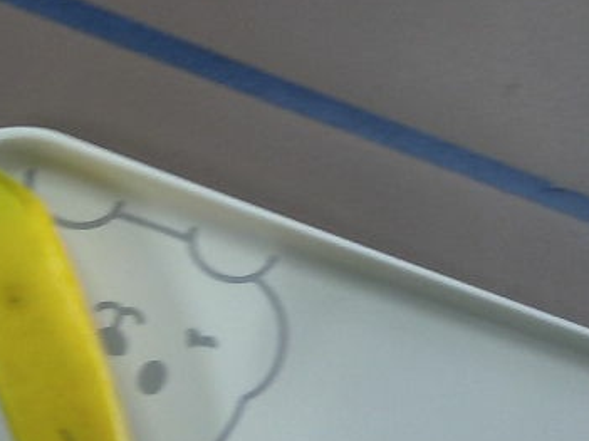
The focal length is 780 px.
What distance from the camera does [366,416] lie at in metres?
0.272

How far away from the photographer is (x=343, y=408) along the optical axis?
0.269 metres

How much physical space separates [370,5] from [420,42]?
0.076 feet

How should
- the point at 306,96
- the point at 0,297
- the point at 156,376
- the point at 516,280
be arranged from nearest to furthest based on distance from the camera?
the point at 0,297
the point at 156,376
the point at 306,96
the point at 516,280

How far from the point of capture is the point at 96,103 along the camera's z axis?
0.796 feet

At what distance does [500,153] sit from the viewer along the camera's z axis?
294mm

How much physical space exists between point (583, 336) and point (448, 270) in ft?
0.182

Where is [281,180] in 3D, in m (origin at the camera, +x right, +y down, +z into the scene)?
(-0.005, -0.014, 0.264)

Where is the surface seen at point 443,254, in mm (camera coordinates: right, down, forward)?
(53, 12, 285)

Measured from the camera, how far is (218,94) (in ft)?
0.842

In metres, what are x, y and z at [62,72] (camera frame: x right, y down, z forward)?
(-0.073, -0.046, 0.239)

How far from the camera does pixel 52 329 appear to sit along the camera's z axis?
0.659 feet

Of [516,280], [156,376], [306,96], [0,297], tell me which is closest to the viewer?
[0,297]

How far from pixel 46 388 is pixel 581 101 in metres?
0.223

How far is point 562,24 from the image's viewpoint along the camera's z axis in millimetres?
305

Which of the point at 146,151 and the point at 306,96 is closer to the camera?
the point at 146,151

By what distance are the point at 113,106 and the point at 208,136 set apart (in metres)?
0.033

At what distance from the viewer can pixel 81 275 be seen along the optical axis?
23.9cm

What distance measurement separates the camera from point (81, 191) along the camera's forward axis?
238 millimetres

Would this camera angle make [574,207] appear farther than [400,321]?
Yes

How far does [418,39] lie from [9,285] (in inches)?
6.61

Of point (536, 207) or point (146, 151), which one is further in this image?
point (536, 207)
